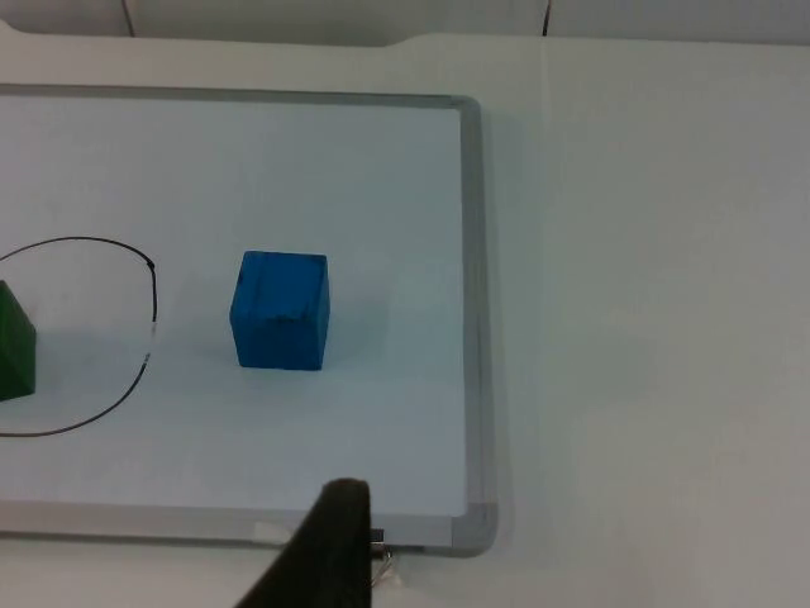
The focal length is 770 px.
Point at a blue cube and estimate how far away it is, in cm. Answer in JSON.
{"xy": [281, 310], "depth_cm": 42.6}
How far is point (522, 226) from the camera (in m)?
0.552
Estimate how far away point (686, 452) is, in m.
0.435
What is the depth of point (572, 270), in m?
0.524
